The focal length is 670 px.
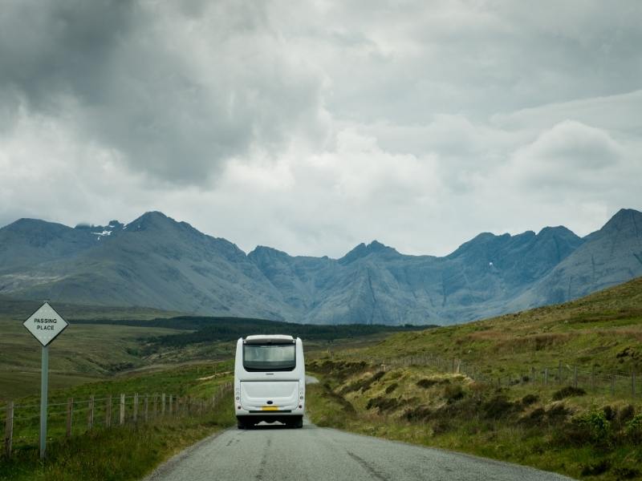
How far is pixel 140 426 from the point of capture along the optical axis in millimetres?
26641

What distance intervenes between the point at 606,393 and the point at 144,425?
66.5ft

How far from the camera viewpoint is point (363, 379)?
6688 centimetres

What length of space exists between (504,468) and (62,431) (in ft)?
130

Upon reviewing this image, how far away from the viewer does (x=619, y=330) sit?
2474 inches

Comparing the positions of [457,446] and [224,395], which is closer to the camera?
[457,446]

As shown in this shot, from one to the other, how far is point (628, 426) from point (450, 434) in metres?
9.18

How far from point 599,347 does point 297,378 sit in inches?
1458

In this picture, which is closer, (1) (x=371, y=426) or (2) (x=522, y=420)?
(2) (x=522, y=420)

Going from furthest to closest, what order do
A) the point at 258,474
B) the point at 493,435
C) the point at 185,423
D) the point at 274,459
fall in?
the point at 185,423 → the point at 493,435 → the point at 274,459 → the point at 258,474

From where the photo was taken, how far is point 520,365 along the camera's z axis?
194 feet

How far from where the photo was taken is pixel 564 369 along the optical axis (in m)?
52.9

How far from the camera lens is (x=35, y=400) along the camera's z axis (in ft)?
262

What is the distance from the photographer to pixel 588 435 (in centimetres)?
1994

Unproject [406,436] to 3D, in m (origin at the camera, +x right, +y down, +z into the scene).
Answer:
(3.75, 8.61, 29.23)

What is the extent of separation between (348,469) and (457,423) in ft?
42.1

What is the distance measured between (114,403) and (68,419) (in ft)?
172

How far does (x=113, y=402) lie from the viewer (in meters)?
73.6

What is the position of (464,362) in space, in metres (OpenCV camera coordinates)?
(15.93, 13.61, 74.06)

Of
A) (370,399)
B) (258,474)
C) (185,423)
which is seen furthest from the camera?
(370,399)

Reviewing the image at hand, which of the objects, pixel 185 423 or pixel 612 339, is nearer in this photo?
pixel 185 423

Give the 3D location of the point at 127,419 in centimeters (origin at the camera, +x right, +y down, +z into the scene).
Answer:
(-968, 900, 3341)

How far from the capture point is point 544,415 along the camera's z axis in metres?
25.6
